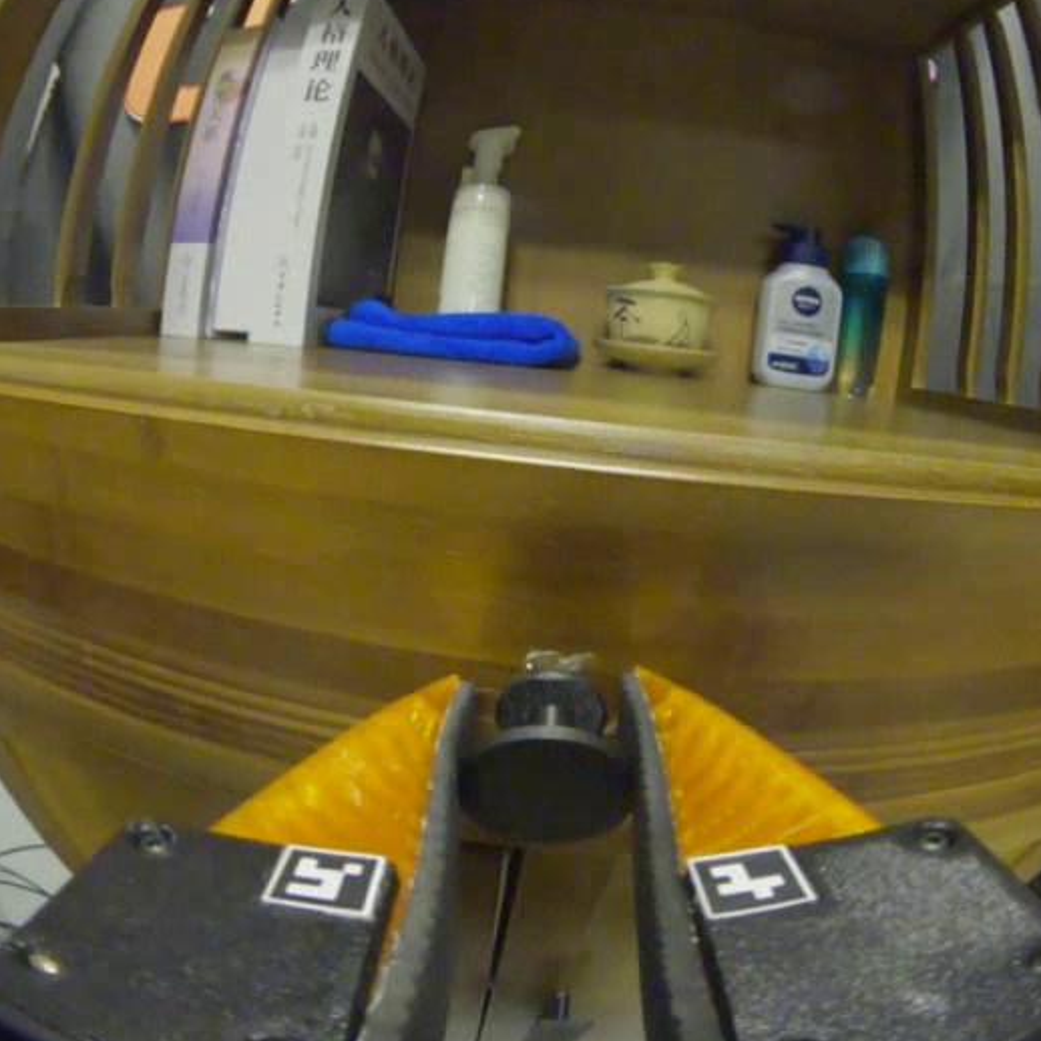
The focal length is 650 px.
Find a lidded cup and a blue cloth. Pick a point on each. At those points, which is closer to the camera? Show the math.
Lidded cup: pixel (658, 312), depth: about 40.8 cm
Blue cloth: pixel (451, 336), depth: about 34.8 cm
Compare the depths: 34.8 < 40.8
Closer: blue cloth
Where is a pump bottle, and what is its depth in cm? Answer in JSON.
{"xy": [475, 222], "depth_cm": 43.2}
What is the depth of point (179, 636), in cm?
14.7
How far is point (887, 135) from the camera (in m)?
0.448
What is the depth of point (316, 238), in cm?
32.6
